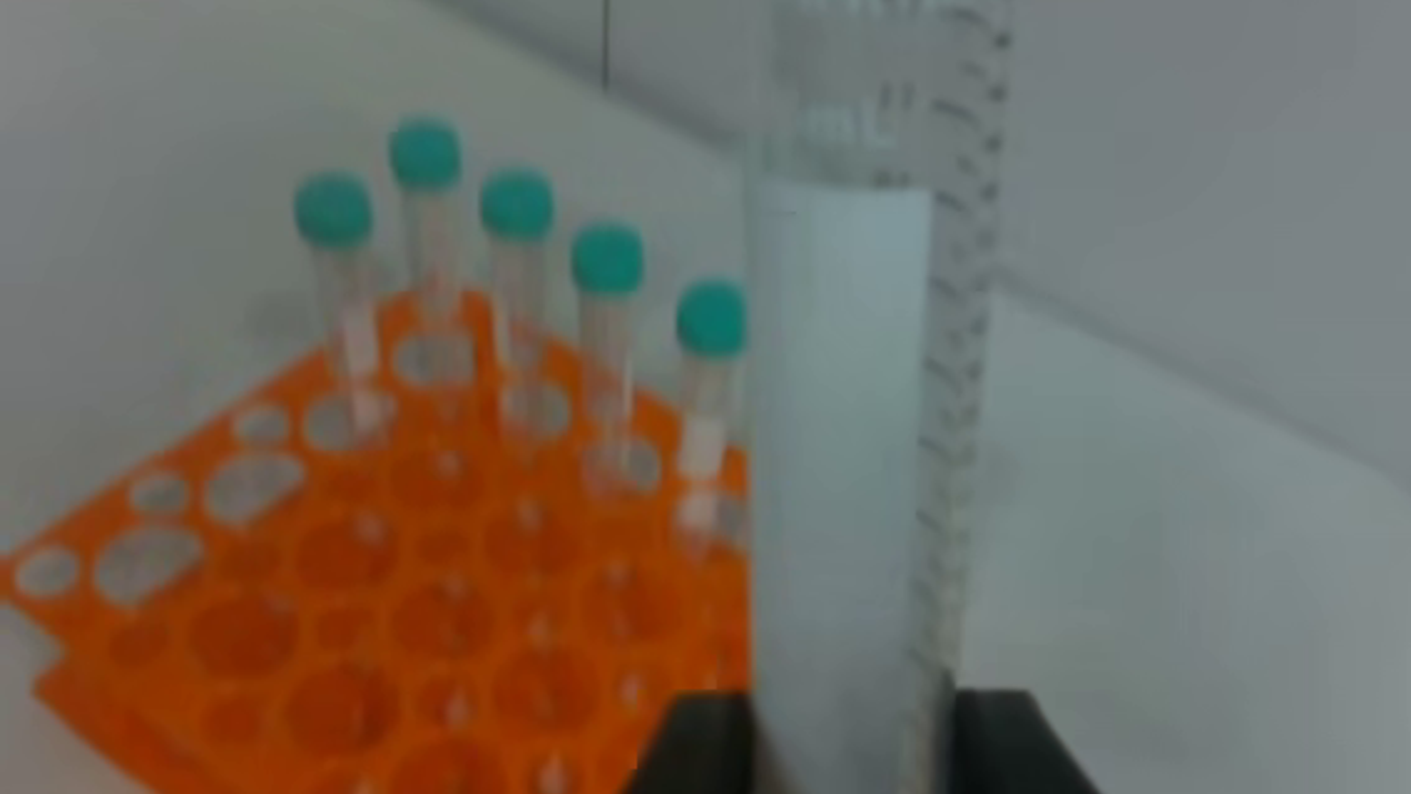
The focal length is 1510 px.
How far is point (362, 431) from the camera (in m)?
0.47
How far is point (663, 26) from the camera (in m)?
0.69
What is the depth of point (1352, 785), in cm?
49.1
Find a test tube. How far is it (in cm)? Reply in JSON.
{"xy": [605, 260], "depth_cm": 42.8}
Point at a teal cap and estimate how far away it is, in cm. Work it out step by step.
Position in the image: (334, 217)
Opposite edges: (294, 210), (372, 210)
Span in pixels = 372 − 294 = 78 px
True span ≈ 2.1 cm
Distance from the camera = focal length × true span ÷ span in pixels = 1510 × 2.1 ÷ 78 = 40.7 cm
